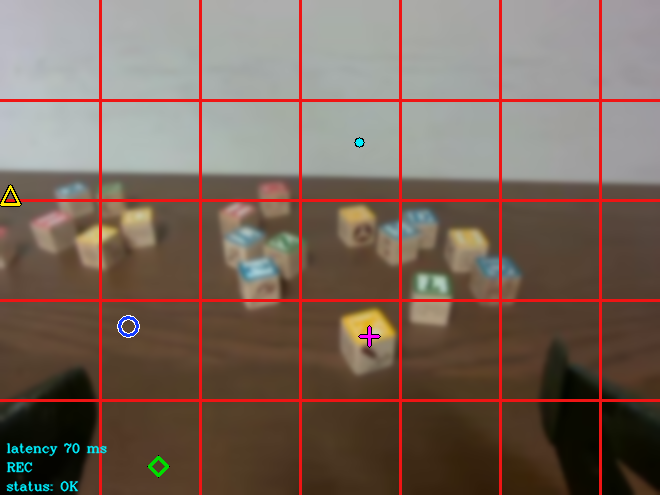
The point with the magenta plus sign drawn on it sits 0.31 m from the camera.
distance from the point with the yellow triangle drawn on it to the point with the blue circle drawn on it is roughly 0.36 m
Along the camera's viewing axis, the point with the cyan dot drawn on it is 0.59 m out.
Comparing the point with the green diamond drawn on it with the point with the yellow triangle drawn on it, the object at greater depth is the point with the yellow triangle drawn on it.
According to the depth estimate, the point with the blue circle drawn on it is 0.35 m from the camera.
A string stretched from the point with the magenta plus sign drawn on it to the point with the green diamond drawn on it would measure 0.15 m.
